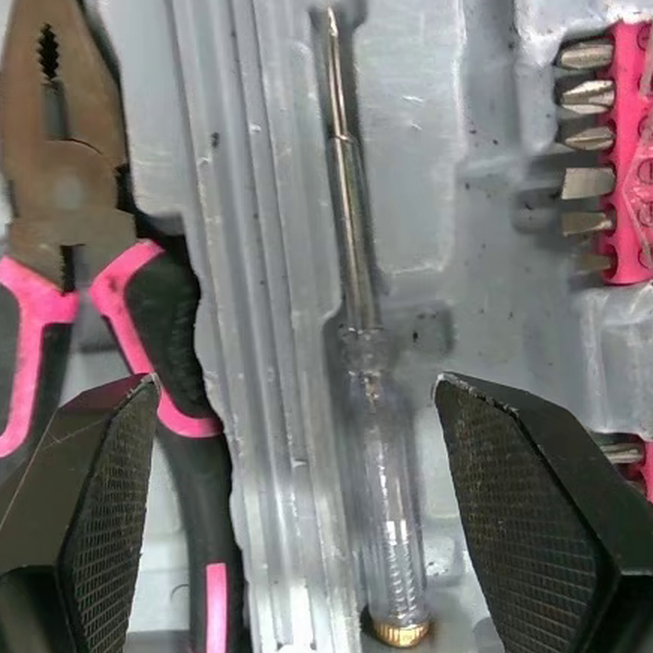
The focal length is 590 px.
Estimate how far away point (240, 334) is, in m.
0.12
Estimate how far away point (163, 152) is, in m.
0.12
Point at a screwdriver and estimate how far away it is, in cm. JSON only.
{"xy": [382, 481], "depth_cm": 12.5}
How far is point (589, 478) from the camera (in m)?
0.07
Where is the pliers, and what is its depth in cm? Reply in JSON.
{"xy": [62, 141], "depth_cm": 12.2}
